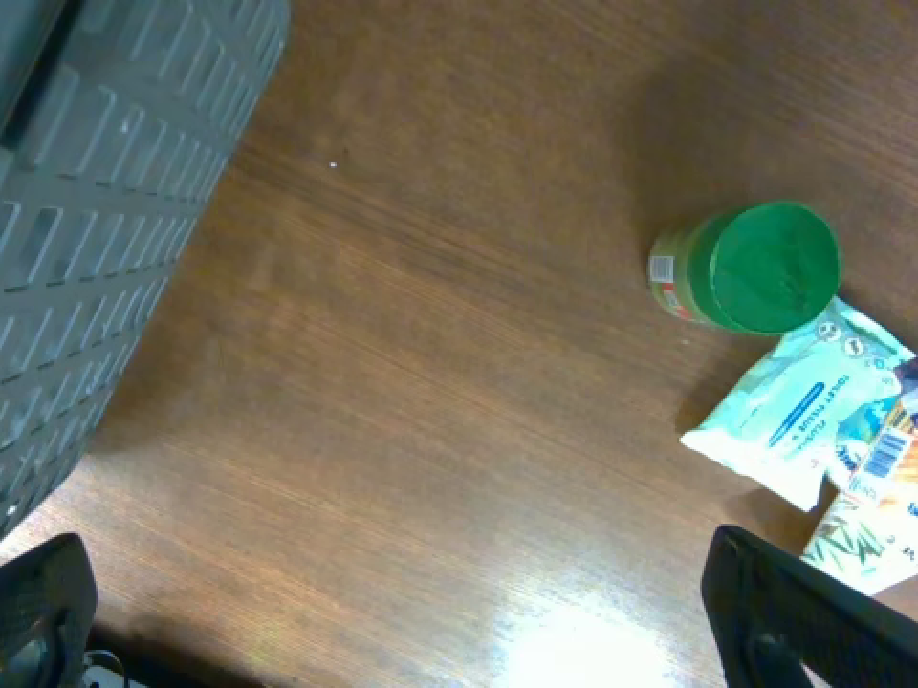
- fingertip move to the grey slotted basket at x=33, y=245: left 10.5cm, up 2.1cm and forward 9.9cm
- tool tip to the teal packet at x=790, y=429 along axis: 23.2cm
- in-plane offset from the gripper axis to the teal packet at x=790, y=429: right 22.6cm and down 13.0cm
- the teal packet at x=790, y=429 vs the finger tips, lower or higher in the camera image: higher
